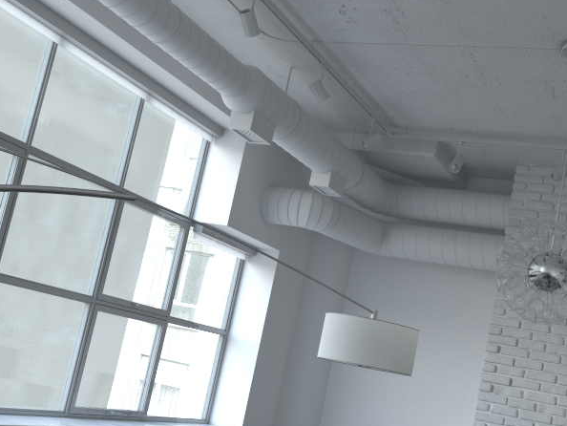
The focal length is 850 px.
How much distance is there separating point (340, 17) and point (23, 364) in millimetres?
19940

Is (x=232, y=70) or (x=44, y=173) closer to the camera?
(x=232, y=70)

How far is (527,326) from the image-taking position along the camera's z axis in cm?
658

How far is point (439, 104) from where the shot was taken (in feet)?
19.7

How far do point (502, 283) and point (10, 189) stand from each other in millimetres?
2522

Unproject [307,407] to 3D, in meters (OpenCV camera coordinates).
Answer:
(0.22, 1.77, 7.66)

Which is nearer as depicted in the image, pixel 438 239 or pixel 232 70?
pixel 232 70

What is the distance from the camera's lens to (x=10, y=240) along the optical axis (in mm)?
21945

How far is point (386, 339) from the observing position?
11.7 feet

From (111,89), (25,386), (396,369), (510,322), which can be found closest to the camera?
(396,369)

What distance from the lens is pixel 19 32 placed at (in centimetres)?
2232

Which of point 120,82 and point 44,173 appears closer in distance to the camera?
point 120,82

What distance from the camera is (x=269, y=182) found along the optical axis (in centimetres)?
709

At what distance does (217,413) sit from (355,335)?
3.95 meters

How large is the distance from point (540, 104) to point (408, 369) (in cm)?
267

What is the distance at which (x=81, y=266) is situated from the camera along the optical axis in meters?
24.0

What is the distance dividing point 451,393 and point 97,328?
18.0m

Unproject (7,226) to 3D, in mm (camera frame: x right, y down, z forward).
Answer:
(-1596, 83, 5046)

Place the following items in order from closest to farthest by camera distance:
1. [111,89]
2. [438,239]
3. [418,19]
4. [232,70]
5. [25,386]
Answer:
[418,19], [232,70], [438,239], [25,386], [111,89]

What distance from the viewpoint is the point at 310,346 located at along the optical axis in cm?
774

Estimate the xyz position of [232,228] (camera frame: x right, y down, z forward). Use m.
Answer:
(-0.40, 0.13, 6.67)

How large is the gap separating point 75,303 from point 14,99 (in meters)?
5.82

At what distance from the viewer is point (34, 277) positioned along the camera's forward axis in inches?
861
